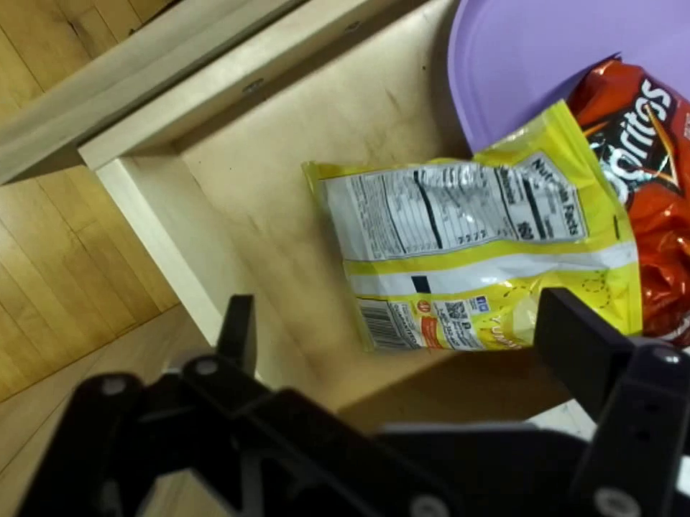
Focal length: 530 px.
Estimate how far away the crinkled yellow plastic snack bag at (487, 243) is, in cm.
26.3
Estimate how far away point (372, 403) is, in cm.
35.6
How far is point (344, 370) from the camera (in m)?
0.355
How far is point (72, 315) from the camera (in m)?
1.190
